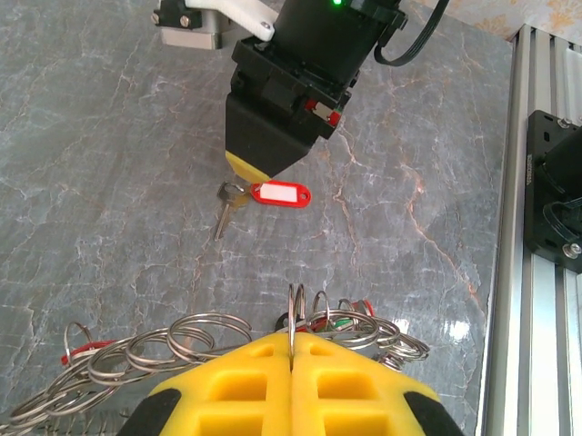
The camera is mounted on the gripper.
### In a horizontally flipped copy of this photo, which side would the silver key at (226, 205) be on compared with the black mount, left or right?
right

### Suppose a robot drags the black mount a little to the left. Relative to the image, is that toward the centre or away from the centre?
toward the centre

